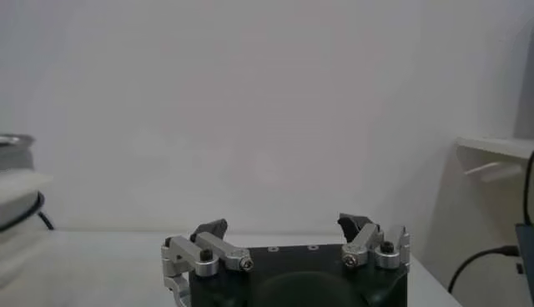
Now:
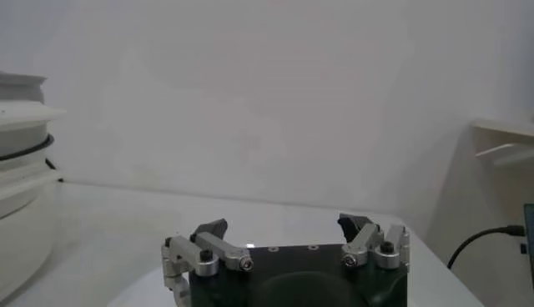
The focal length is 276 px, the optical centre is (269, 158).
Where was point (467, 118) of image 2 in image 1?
[452, 137]
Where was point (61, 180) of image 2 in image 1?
[52, 228]
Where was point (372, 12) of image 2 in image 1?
[352, 44]
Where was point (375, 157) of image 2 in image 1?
[367, 181]
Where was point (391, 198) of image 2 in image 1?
[387, 220]
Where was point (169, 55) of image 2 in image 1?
[157, 96]
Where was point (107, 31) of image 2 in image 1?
[93, 76]
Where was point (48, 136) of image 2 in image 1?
[39, 195]
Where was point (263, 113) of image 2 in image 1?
[254, 147]
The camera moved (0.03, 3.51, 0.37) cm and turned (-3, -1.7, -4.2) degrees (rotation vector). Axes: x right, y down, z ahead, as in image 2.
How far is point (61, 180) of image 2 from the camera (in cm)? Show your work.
In image 1: (52, 228)
Lens distortion: small
Without the rotation = (52, 228) rotated by (3, 1.7, 4.2) degrees = (63, 196)
Shift in y = 196 - 180 = 16 px
Pixels from centre = 196 - 158 = 38 px
Depth = (focal length * move down - pixels from centre * move ahead) / shift = (276 * 3.51 - 38 * 0.37) / 16 = (968.76 - 14.06) / 16 = 954.7 / 16 = 59.7 cm
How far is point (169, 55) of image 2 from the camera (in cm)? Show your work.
In image 1: (157, 96)
Lens distortion: small
Without the rotation = (157, 96) rotated by (3, 1.7, 4.2) degrees = (170, 74)
Shift in y = 74 - 55 = 19 px
Pixels from centre = 74 - 158 = -84 px
Depth = (focal length * move down - pixels from centre * move ahead) / shift = (276 * 3.51 - (-84) * 0.37) / 19 = (968.76 - (-31.08)) / 19 = 999.84 / 19 = 52.6 cm
